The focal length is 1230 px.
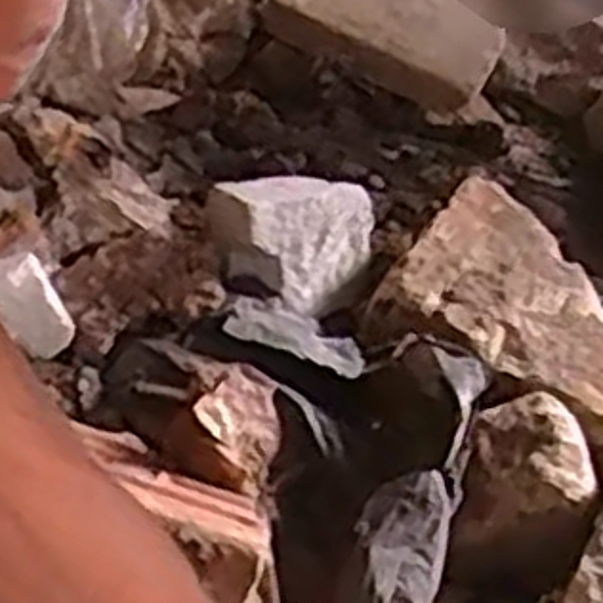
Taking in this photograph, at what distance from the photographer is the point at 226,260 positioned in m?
0.677

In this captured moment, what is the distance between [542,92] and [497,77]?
39mm

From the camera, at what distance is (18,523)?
305 mm

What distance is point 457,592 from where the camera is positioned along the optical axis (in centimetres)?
62.3

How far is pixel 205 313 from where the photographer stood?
656 millimetres

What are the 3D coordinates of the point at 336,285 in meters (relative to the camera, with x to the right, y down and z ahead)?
(0.021, -0.010, 0.711)

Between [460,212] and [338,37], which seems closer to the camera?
[460,212]

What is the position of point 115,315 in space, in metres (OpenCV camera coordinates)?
(-0.096, 0.007, 0.650)

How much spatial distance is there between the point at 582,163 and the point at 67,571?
2.297 feet

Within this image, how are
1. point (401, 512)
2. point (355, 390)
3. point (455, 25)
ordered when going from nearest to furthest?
point (401, 512) → point (355, 390) → point (455, 25)

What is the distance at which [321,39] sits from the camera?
0.902 metres

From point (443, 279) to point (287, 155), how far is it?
0.593 ft

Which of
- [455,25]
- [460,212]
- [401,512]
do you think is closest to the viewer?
[401,512]

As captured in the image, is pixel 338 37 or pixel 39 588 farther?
pixel 338 37

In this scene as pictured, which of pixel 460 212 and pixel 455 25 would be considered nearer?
pixel 460 212

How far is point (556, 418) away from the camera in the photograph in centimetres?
62.4

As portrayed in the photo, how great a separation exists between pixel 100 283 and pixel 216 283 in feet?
0.201

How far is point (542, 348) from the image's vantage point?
0.681 meters

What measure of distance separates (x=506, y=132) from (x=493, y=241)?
0.743 feet

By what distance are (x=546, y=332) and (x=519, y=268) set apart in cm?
4.5

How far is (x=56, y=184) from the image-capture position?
0.677 meters

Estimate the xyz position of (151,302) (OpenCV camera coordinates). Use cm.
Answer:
(-7.8, 0.0, 64.9)

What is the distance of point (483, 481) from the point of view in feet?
2.000
